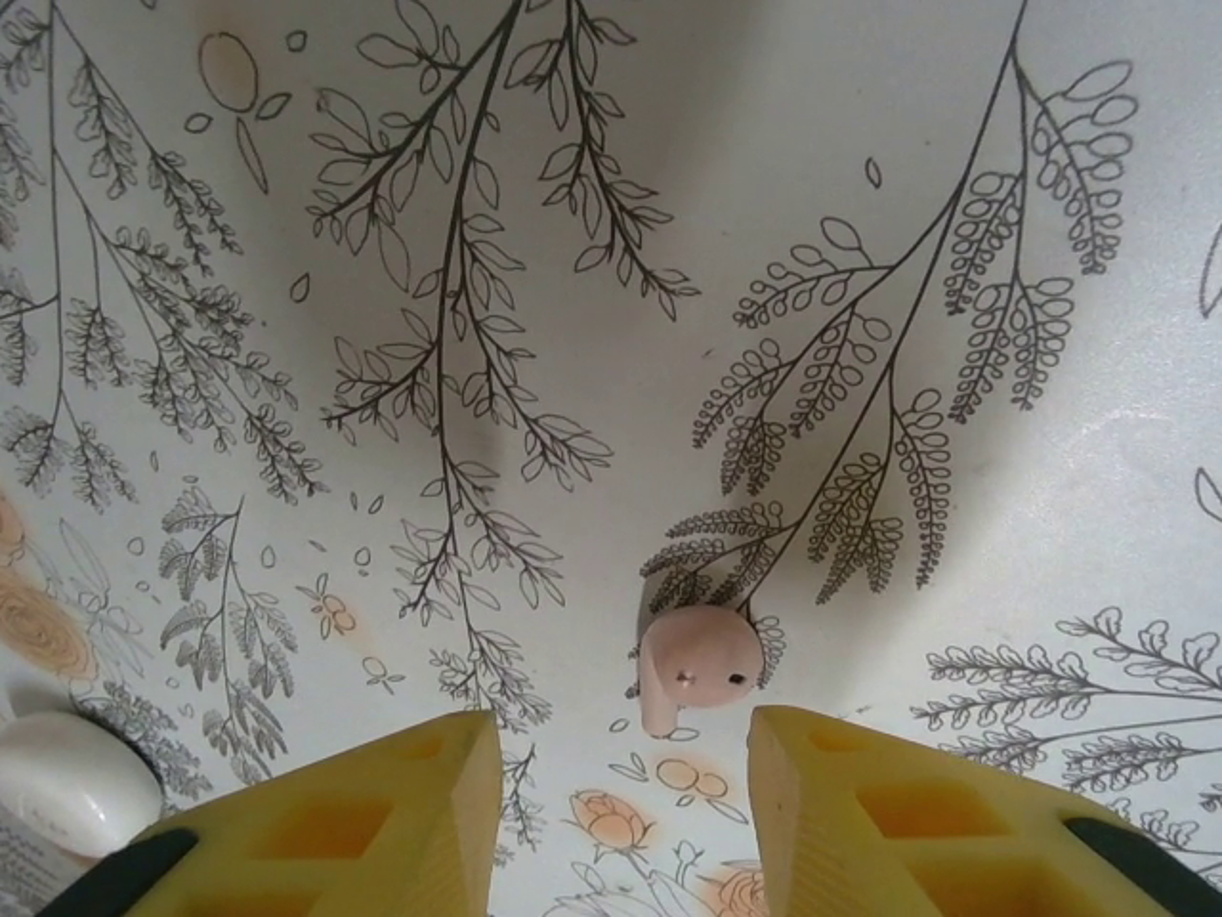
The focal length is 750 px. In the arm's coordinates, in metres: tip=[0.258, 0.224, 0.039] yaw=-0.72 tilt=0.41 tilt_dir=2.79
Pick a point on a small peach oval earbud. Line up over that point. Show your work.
Small peach oval earbud: at (701, 654)
Spot straight below the gripper: (670, 640)
Error right in the image ≈ 0.005 m
Error up in the image ≈ -0.001 m
Image right, in the arm's axes = (cos(yaw), sin(yaw)) = (cos(-0.72), sin(-0.72)) = (0.752, -0.659)
Image up, in the arm's axes = (-sin(yaw), cos(yaw)) = (0.659, 0.752)
Move = error right * image right + error up * image up = 0.005 * (0.752, -0.659) + (-0.001) * (0.659, 0.752) = (0.003, -0.004) m
Goal = tip + move = (0.258, 0.224) + (0.003, -0.004) = (0.261, 0.220) m
Length of the move = sqrt(0.003^2 + (-0.004)^2) = 0.005 m
Lined up before moving (within 0.02 m)? 0.005 < 0.02, so yes
